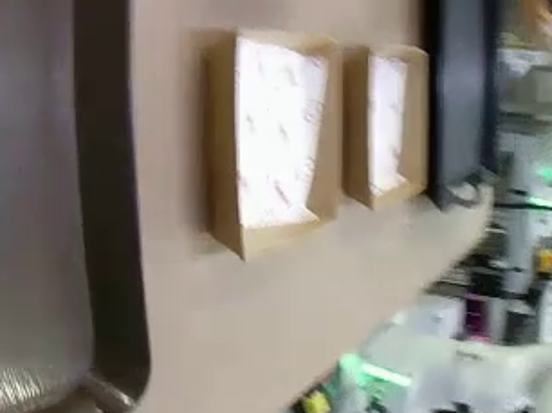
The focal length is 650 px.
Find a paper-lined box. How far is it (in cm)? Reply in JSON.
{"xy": [273, 80], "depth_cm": 47.7}
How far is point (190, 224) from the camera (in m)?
0.41
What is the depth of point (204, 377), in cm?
44.6
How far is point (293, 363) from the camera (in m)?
0.56
